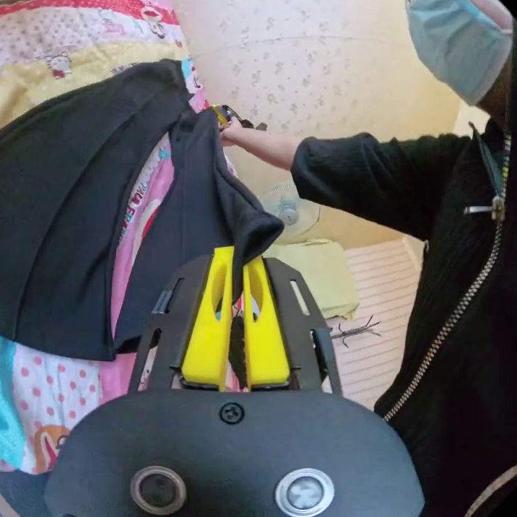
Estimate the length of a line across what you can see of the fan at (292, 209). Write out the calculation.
Real size ≈ 41.3 cm
Edges: (276, 185), (307, 230)
Apparent size = √((307 - 276)² + (230 - 185)²) = 55 px
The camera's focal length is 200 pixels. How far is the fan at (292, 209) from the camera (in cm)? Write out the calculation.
Depth = focal length × real size / apparent size = 200 × 41.3 / 55 = 150.2 cm
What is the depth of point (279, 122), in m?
1.342
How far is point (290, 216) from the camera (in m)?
1.448
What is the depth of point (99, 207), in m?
0.271
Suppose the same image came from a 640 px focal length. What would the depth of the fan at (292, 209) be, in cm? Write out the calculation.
Depth = focal length × real size / apparent size = 640 × 41.3 / 55 = 480.6 cm
